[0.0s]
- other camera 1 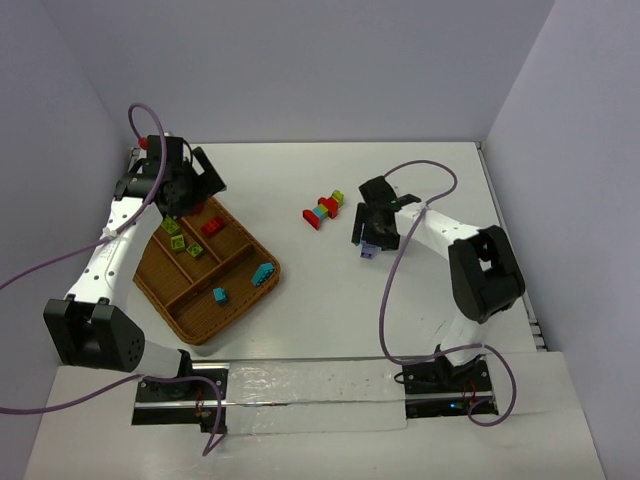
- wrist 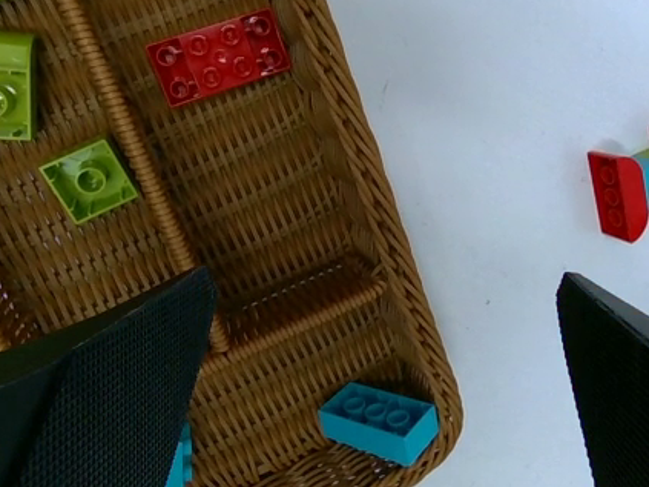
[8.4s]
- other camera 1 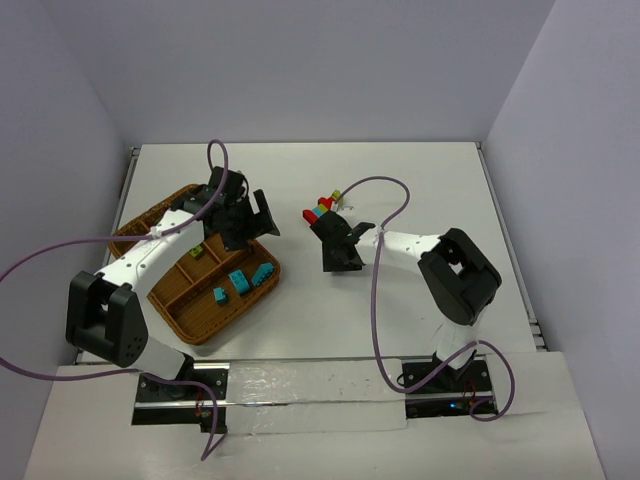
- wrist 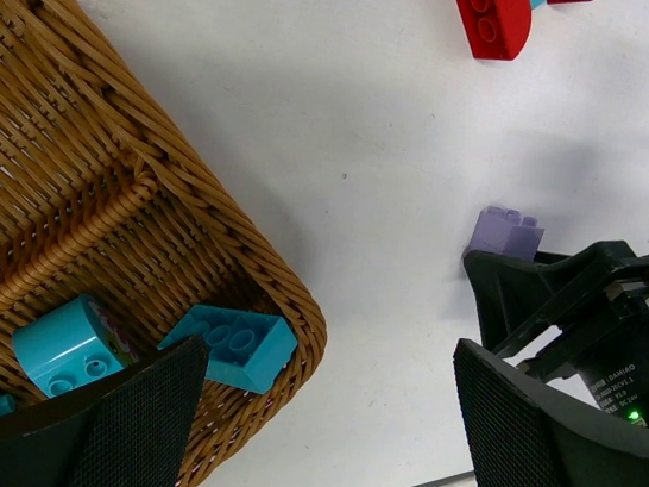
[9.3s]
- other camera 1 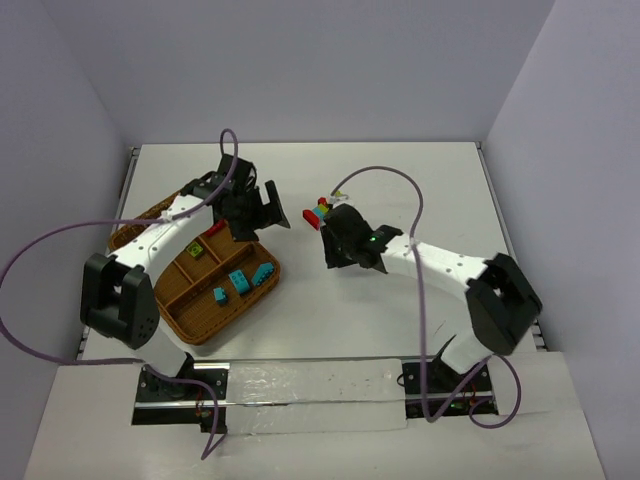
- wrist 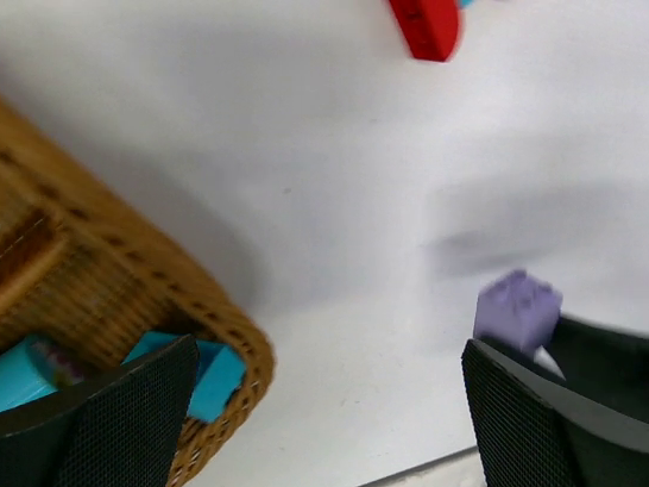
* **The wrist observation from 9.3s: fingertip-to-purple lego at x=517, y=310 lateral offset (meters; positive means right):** +0.094
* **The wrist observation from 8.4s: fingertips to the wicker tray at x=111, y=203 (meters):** 0.093
